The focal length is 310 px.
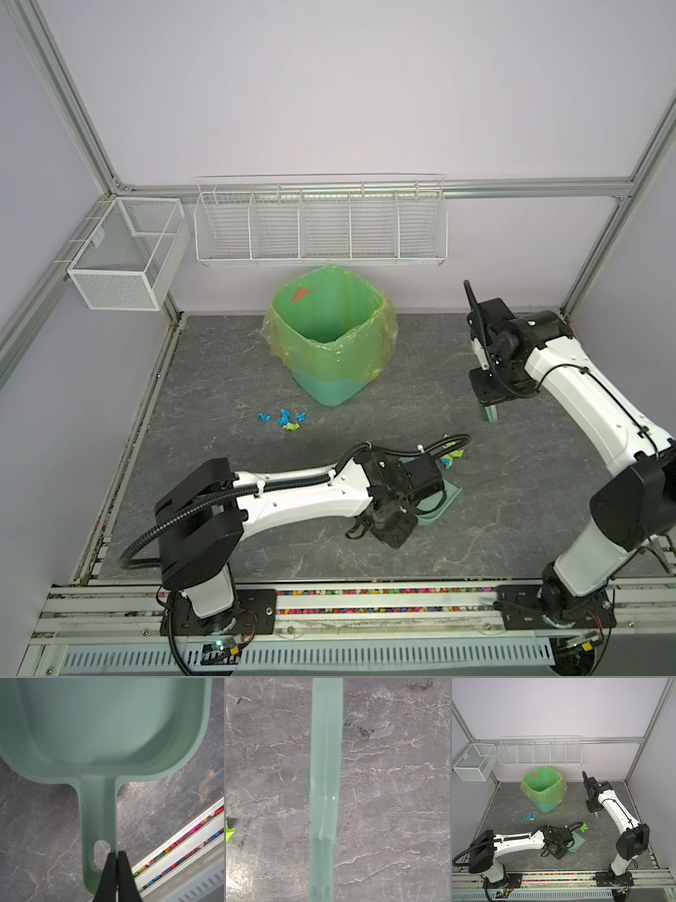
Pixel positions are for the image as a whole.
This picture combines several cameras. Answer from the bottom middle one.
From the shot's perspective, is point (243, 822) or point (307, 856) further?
point (307, 856)

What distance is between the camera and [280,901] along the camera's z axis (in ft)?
0.950

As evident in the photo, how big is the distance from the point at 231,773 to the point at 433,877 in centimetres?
22.9

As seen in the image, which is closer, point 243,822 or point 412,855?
point 243,822

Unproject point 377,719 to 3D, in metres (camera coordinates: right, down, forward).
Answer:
(0.034, -0.058, 0.275)

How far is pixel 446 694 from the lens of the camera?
287 millimetres

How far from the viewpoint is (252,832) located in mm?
268

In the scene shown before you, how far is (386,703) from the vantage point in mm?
274

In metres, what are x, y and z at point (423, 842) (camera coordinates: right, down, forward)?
(0.086, 0.050, 0.317)

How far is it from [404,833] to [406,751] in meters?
0.076

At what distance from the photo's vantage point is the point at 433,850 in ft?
1.056

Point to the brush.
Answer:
(327, 742)

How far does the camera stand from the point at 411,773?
0.296 m

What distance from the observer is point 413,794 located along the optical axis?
11.86 inches

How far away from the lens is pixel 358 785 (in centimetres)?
28.4

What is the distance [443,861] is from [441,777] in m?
0.085

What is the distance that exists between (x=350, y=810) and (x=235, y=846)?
0.110m
